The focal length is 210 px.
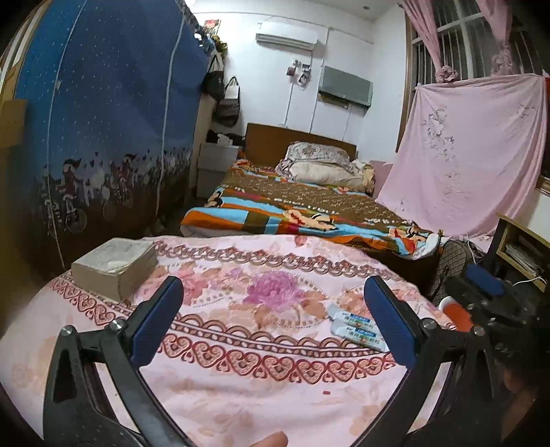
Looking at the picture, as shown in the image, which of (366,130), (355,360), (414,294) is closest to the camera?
(355,360)

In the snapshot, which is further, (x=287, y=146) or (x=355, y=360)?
(x=287, y=146)

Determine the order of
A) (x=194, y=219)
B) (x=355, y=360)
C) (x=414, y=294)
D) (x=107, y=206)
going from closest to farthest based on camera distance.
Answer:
(x=355, y=360)
(x=414, y=294)
(x=194, y=219)
(x=107, y=206)

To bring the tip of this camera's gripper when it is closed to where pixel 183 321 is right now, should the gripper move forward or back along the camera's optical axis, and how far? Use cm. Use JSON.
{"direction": "forward", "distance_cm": 5.2}

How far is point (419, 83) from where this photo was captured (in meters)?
1.304

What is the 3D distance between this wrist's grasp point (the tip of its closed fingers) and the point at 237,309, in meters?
0.112

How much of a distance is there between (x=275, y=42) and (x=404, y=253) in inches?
108.28

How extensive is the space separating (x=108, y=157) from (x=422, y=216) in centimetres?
189.7

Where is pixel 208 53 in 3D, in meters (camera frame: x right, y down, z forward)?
(-0.557, -1.459, 1.370)

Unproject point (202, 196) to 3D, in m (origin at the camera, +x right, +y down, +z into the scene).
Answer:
(-0.742, -0.244, 2.203)

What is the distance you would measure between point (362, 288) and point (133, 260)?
32.6 centimetres

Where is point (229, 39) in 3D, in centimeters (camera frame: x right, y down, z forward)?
(-55.8, -236.3, 199.1)

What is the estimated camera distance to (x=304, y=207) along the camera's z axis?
1.128m

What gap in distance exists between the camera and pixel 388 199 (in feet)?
5.510

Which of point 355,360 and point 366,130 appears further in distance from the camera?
point 366,130

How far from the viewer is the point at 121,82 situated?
21.64 inches

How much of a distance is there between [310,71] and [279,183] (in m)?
1.703

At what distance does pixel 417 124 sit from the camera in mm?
1388

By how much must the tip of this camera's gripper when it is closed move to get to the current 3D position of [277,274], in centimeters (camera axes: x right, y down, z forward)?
(0.9, 4.2, 16.1)

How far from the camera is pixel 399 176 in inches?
62.75

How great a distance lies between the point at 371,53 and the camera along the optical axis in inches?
81.50

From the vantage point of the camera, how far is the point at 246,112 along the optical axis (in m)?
2.373

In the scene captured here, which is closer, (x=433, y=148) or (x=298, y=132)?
(x=433, y=148)

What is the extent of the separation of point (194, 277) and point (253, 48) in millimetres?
2902

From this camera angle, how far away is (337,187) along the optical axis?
2.044 metres

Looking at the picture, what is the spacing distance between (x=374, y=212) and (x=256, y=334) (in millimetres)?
1388

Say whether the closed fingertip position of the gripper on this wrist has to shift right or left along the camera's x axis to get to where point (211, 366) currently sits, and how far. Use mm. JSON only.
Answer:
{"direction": "left", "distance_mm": 52}
